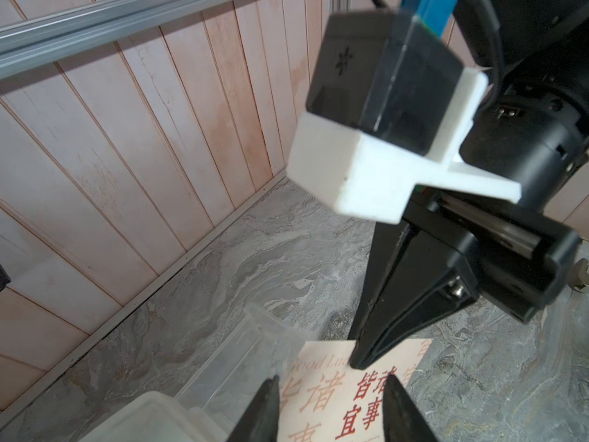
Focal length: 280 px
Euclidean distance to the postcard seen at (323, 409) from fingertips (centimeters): 4.8
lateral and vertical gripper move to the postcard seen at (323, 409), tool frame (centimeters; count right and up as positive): (-0.3, -4.3)
